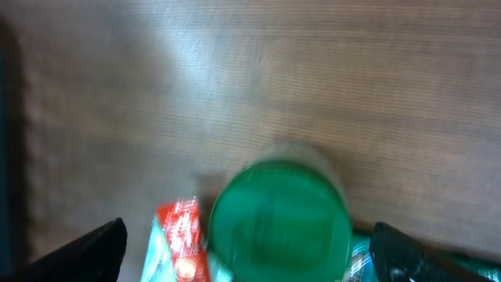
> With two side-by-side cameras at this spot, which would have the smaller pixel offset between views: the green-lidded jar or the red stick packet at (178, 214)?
The red stick packet
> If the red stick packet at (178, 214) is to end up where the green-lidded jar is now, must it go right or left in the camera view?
Right
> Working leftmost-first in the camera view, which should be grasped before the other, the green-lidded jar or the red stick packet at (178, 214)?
The red stick packet
